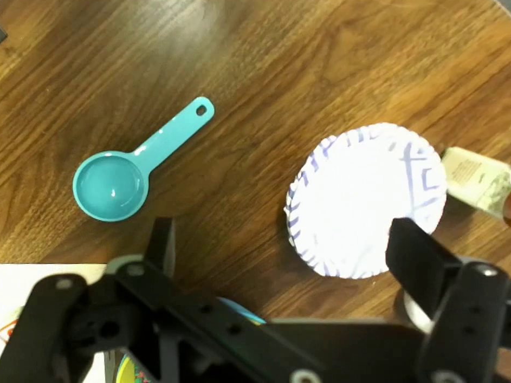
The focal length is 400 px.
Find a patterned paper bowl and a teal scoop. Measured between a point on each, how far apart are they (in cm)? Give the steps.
Patterned paper bowl: at (369, 180), depth ≈ 36.3 cm
Teal scoop: at (111, 176), depth ≈ 35.8 cm
Difference in the image plane ≈ 23.4 cm
Depth difference = 36.3 - 35.8 = 0.5 cm
Straight-line distance = √(difference in the image plane² + depth difference²) = √(23.4² + 0.5²) = 23.4 cm
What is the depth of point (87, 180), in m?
0.346
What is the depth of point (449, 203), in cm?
41.0
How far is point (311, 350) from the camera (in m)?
0.086
